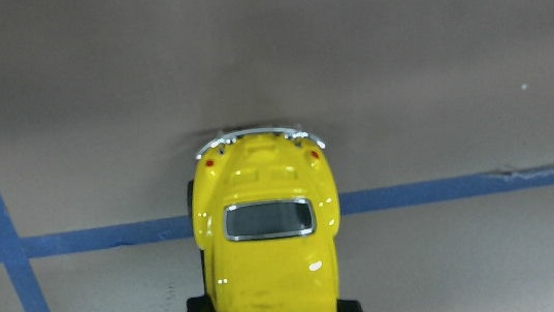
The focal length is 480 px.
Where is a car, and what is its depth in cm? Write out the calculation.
Pixel: (265, 204)
Edges: (203, 267), (336, 264)
Size in the image = √((336 - 203)² + (267 - 264)²) = 133 px
Physical size ≈ 4.0 cm
Depth = focal length · physical size / size in the image = 480 · 4.0 / 133 = 14.4 cm
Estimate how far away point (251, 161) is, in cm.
14.4
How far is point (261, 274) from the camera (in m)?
0.138
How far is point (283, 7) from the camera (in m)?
0.149
